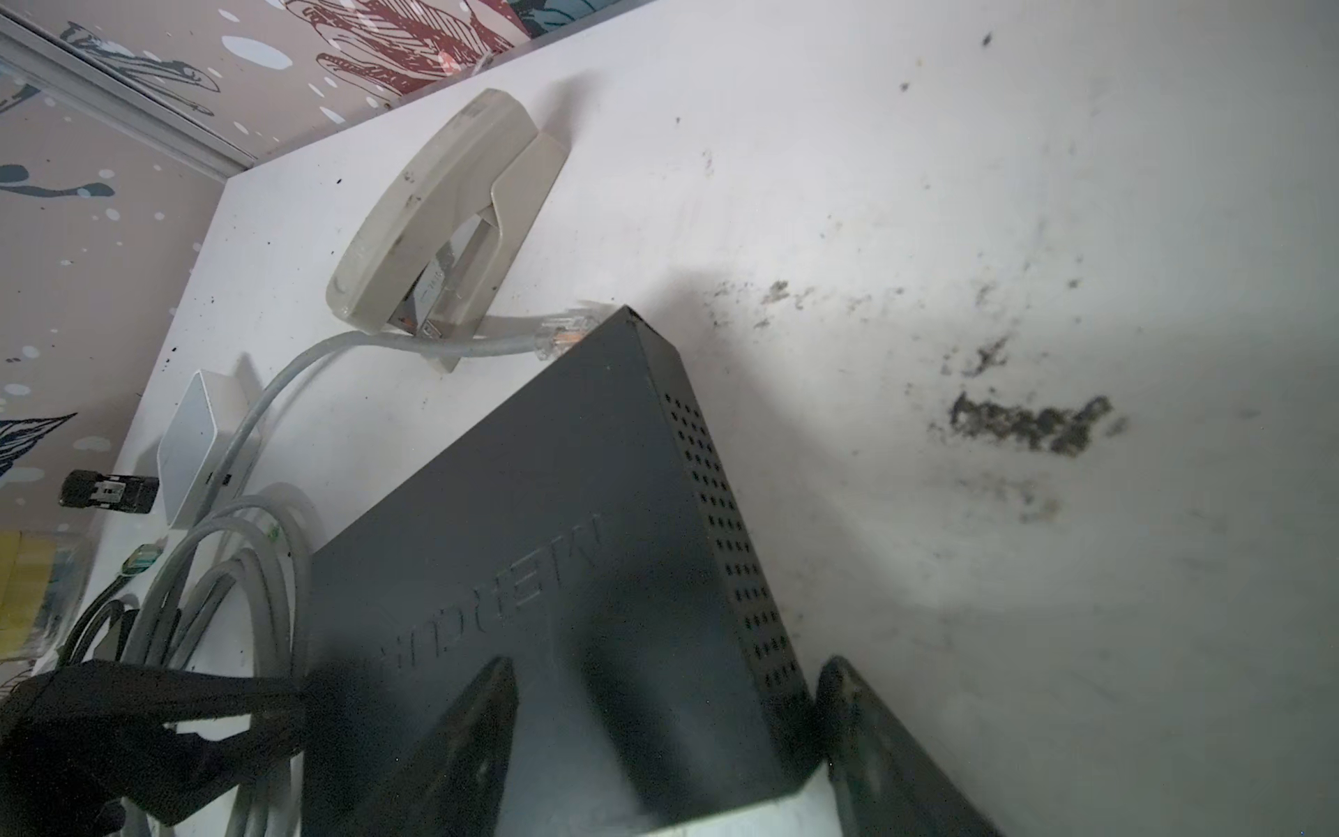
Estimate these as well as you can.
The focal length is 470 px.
So to get the beige stapler to the black box @ 560,550, are we moving it closer to the camera or farther from the camera?
[1] farther
[2] closer
[2] closer
The black box @ 560,550 is the goal: which vertical direction on screen gets the beige stapler there?
[1] up
[2] down
[2] down
